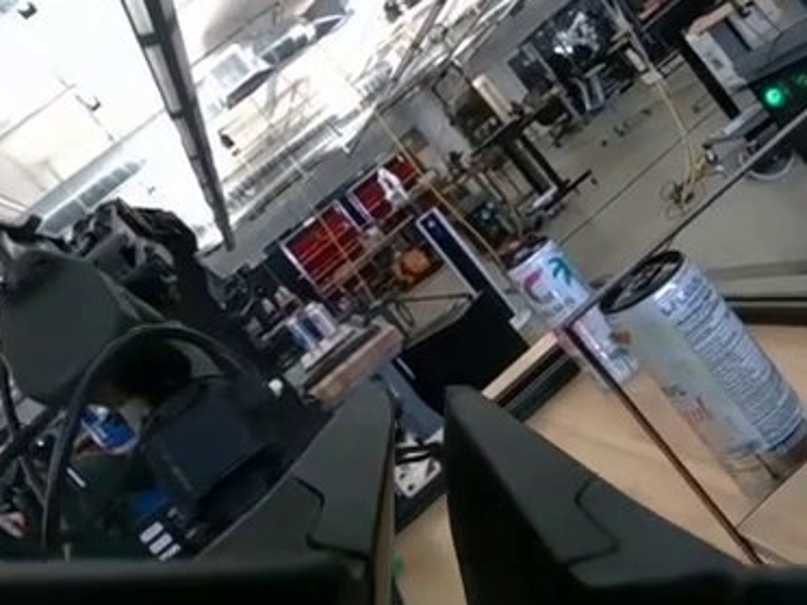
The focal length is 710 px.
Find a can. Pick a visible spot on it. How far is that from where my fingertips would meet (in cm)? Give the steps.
Where the fingertips would meet: at (428, 413), depth ≈ 10.9 cm
Can: at (675, 324), depth ≈ 37.3 cm
Forward = object depth − fingertip depth = 37.3 − 10.9 = 26.4 cm
Right of the fingertips ≈ 15.7 cm
Down from the fingertips ≈ -0.2 cm
Total distance = √(forward² + right² + down²) = √(26.4² + 15.7² + (-0.2)²) = 30.7 cm
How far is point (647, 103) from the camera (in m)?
4.455
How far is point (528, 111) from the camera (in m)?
4.572
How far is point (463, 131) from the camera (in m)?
4.615
